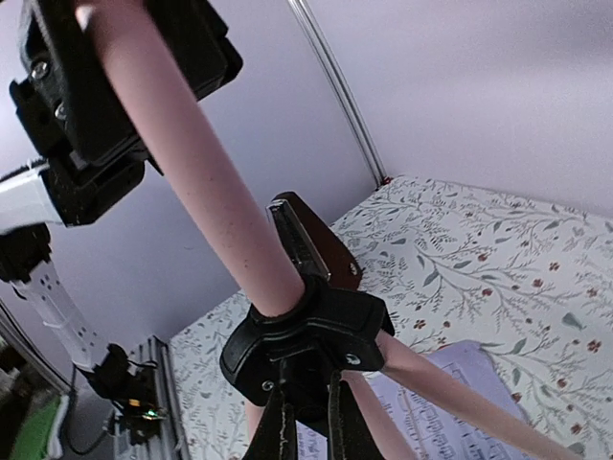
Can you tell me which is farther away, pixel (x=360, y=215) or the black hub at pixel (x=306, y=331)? Pixel (x=360, y=215).
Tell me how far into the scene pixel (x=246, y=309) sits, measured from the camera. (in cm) 64.5 cm.
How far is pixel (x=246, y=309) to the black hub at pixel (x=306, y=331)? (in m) 0.577 m.
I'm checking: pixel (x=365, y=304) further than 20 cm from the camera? No.
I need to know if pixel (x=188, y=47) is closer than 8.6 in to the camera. Yes.
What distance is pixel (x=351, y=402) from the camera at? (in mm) 78 mm.
